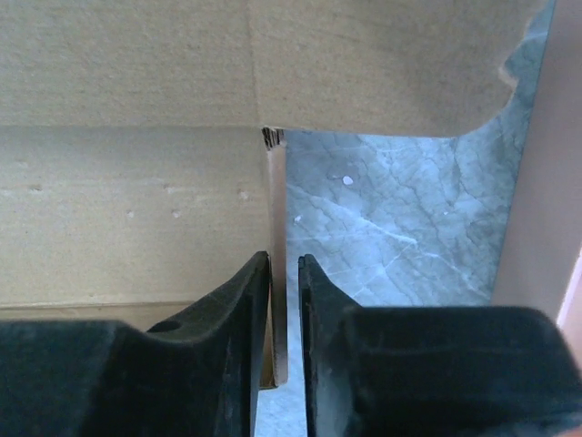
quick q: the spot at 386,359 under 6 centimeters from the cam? Yes.
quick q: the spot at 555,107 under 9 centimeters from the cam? No.
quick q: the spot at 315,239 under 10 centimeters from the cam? No.
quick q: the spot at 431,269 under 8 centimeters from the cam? No.
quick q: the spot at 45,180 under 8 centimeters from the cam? No.
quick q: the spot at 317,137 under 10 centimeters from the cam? No.
